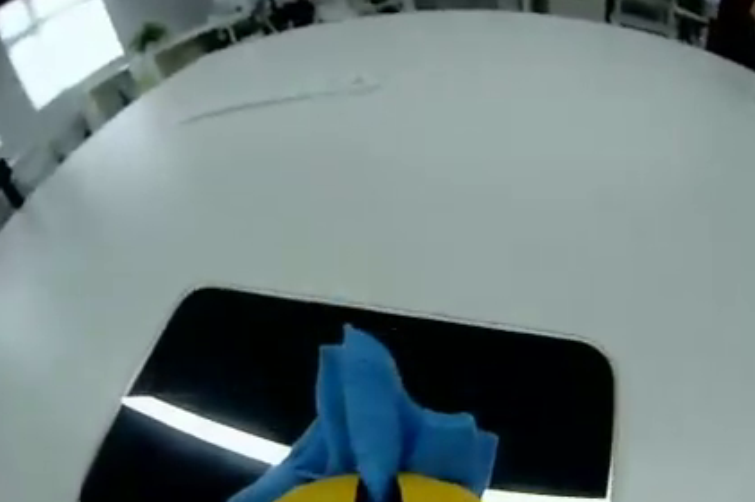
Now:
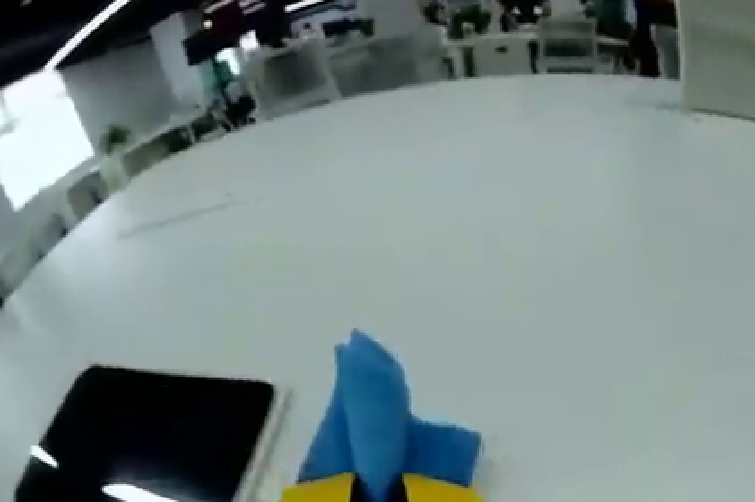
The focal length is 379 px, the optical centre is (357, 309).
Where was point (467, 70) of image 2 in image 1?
[534, 5]
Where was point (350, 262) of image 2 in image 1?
[601, 195]
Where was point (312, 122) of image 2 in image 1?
[422, 25]
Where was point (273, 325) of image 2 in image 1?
[542, 258]
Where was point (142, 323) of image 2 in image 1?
[287, 225]
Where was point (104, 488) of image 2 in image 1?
out of view
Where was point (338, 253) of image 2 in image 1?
[577, 179]
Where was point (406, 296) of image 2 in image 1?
[681, 255]
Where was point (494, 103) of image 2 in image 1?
[631, 53]
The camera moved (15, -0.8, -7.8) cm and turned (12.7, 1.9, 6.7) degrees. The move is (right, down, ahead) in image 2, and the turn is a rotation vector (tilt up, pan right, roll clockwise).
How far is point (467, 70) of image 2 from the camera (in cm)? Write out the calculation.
Same point in image 1: (534, 5)
Lens distortion: too large to triangulate
Depth by eye: about 223.5 cm
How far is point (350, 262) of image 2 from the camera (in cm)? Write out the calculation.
Same point in image 1: (601, 195)
Lens distortion: too large to triangulate
Depth by eye: about 29.9 cm
